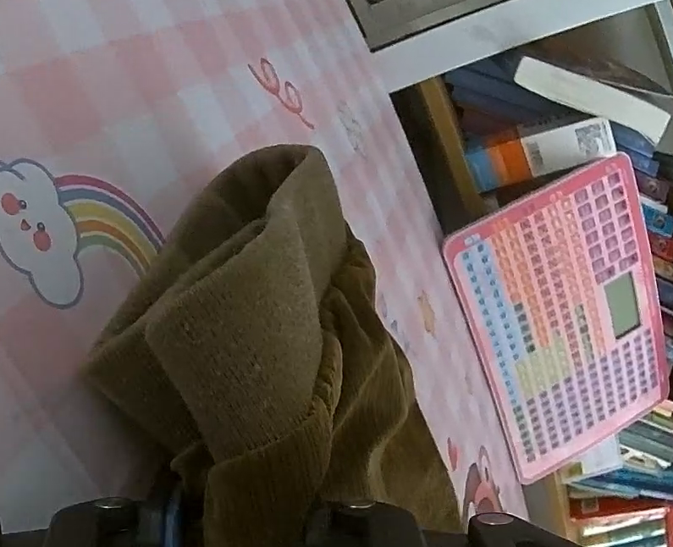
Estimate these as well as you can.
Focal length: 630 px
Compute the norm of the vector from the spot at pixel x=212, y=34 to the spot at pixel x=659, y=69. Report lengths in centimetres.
64 centimetres.
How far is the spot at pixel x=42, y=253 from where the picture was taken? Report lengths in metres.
0.14 metres.
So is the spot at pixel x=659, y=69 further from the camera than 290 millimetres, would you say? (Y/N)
Y.
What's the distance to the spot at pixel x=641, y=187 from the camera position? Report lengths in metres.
0.61 metres.
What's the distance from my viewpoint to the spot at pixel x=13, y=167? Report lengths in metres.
0.14 metres.
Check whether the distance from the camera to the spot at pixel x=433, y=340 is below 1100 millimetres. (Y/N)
Y.
